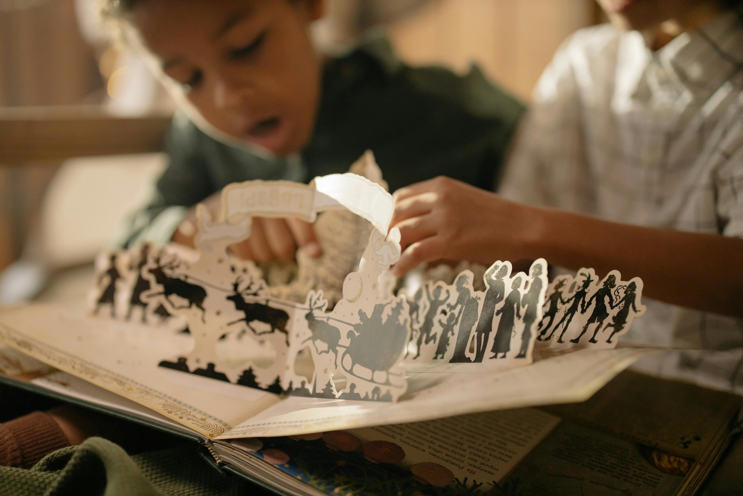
What's the camera depth reading for the paper cutout scene at pixel (345, 297)?
(a) 67.3 cm
(b) 144.2 cm
(c) 31.4 cm
(d) 14.7 cm
=> (c)
Please tell me how long the paper cutout scene at pixel (345, 297) is.
(a) 242.5 cm
(b) 123.4 cm
(c) 62.9 cm
(d) 32.0 cm
=> (d)
